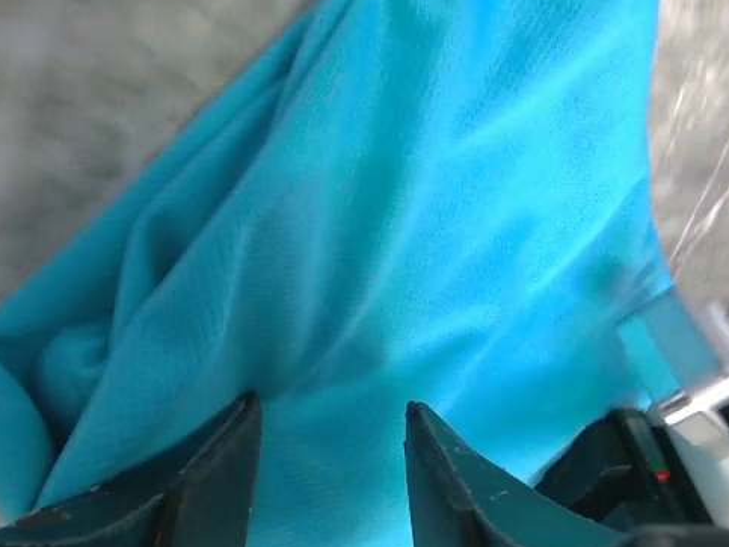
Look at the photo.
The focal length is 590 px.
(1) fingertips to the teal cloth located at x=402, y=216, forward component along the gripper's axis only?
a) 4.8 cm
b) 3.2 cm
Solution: b
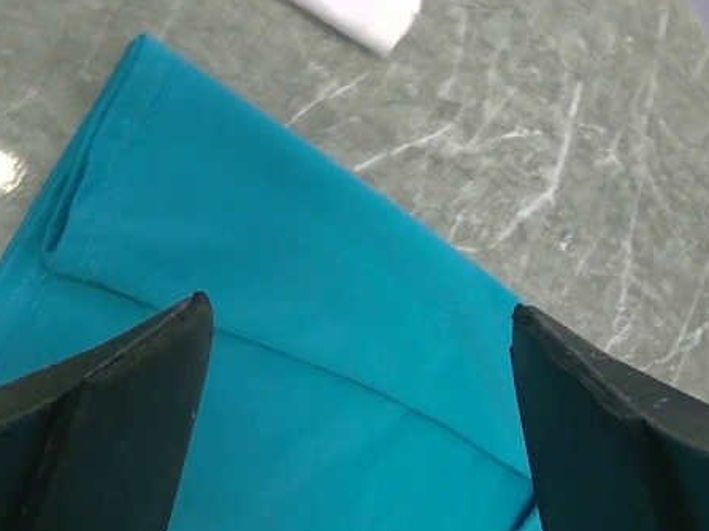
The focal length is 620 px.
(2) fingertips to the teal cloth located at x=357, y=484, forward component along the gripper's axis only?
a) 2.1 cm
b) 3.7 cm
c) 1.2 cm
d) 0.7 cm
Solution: b
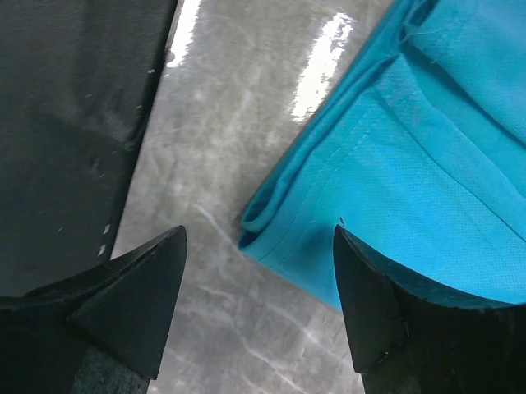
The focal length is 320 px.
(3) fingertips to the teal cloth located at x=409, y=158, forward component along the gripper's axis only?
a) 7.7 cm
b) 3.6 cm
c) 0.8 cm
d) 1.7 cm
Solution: b
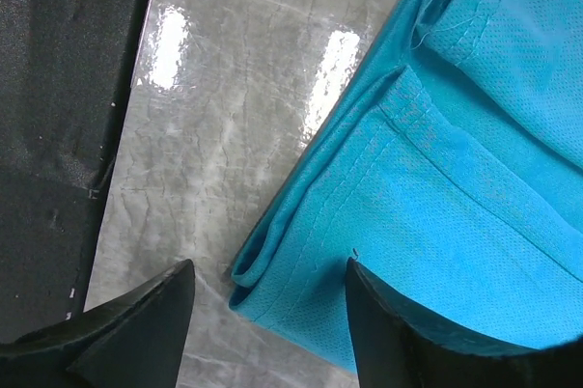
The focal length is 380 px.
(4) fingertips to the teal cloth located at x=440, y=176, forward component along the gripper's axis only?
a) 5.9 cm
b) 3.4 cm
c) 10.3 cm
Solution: b
